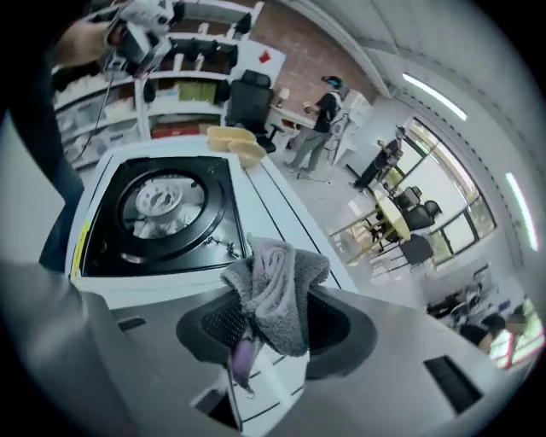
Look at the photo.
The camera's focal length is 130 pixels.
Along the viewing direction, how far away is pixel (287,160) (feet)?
7.8
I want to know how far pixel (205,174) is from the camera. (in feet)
0.7
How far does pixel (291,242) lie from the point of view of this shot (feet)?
1.0
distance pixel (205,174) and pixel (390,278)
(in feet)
9.0
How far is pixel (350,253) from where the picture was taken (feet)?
5.2
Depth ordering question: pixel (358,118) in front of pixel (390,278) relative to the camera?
nope
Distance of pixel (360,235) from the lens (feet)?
4.8
